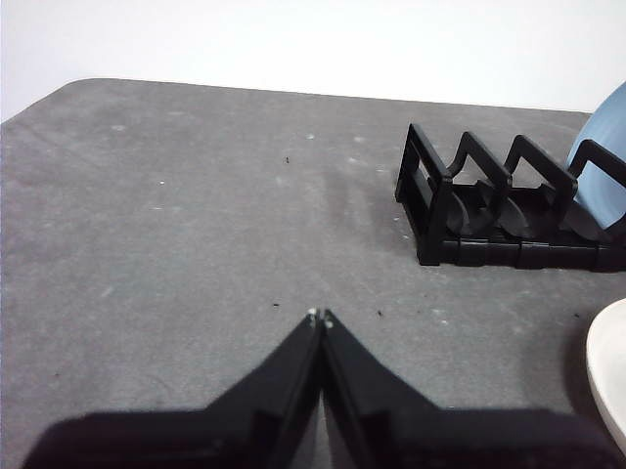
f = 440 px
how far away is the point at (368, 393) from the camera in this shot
roughly 8.3 centimeters
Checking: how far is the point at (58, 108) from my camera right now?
roughly 58.6 centimeters
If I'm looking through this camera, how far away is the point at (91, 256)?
roughly 33.4 centimeters
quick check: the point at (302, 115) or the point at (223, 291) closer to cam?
the point at (223, 291)
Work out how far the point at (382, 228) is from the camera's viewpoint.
roughly 40.7 centimeters
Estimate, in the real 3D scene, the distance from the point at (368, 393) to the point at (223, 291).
roughly 24.4 centimeters
